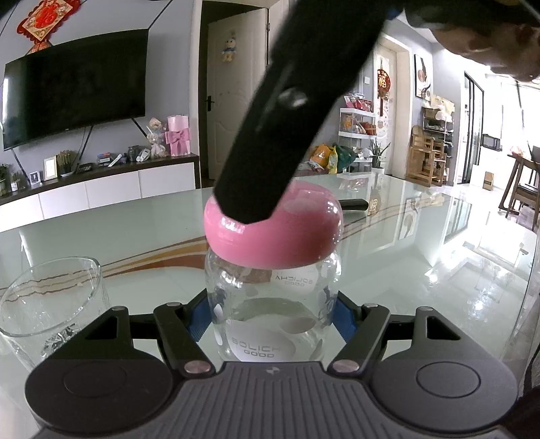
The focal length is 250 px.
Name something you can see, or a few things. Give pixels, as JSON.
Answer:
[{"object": "clear bottle", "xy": [272, 324]}, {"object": "empty drinking glass", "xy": [51, 301]}, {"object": "glass table", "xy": [135, 230]}]

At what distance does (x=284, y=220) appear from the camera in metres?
0.08
